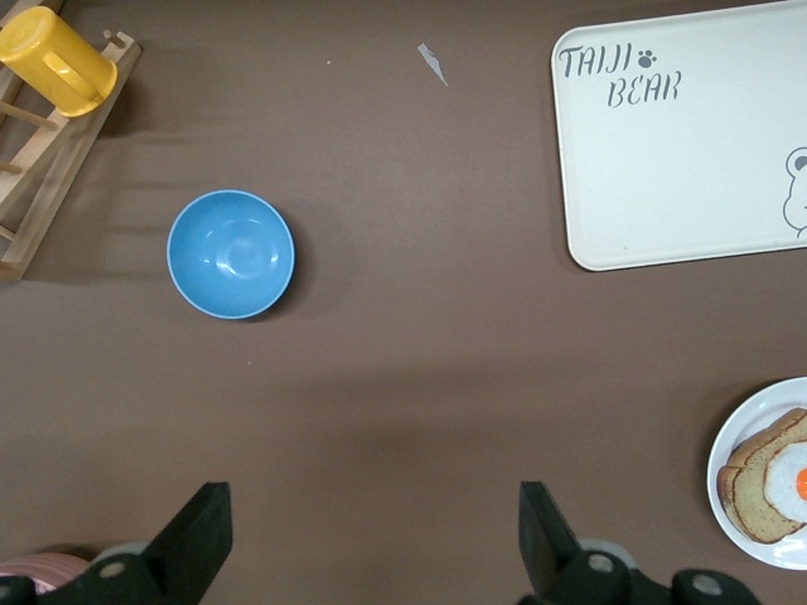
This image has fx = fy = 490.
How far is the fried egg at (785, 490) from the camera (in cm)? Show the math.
Real size ≈ 7.6 cm
Endpoints: (785, 448), (785, 516)
Apparent size = 516 - 448 = 68 px
Distance = focal length * real size / apparent size = 490 * 7.6 / 68 = 54.8 cm
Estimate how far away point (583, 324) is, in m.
0.561
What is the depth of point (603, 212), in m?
0.550
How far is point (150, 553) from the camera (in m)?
0.114
